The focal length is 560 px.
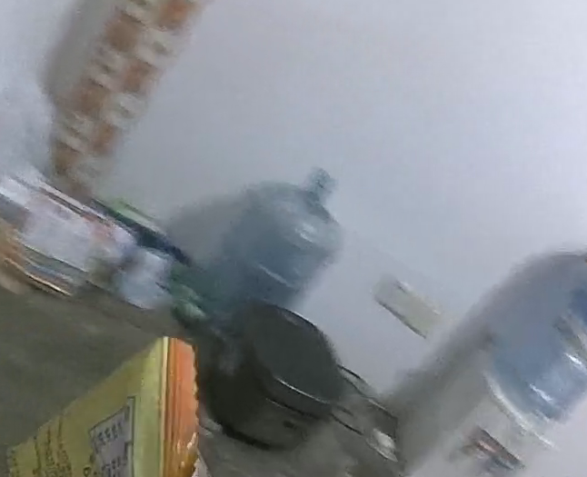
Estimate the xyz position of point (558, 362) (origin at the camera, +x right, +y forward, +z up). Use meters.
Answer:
(0.677, 1.265, -0.257)

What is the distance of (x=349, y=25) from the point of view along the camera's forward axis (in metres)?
1.34

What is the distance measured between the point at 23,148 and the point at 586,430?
5.763 ft

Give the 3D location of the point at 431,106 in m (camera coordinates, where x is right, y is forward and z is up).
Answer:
(0.362, 1.383, 0.346)

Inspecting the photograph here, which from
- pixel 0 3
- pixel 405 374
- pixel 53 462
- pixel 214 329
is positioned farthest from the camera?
pixel 405 374

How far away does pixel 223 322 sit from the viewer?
4.392 feet

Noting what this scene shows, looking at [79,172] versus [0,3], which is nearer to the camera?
[0,3]

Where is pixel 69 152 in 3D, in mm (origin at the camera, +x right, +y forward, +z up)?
(-566, 1373, 245)

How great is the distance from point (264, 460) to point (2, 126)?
988mm

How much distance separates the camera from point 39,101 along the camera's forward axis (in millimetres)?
1275

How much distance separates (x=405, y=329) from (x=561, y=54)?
892mm

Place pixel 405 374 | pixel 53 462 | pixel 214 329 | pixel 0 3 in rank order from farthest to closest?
pixel 405 374 > pixel 214 329 > pixel 0 3 > pixel 53 462

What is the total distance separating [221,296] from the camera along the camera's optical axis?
135.2 cm

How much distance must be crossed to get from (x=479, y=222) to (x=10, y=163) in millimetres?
1198

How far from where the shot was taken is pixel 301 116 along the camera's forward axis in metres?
1.42

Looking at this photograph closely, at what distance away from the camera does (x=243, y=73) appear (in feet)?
4.57

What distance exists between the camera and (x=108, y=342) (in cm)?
107.8

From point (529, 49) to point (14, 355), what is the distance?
4.574ft

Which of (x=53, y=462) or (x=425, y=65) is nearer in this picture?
(x=53, y=462)

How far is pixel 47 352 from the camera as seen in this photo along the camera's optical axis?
0.94 metres

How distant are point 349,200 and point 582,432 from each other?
3.234 feet

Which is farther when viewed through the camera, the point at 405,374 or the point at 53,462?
the point at 405,374

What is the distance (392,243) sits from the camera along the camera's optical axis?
149.6 cm
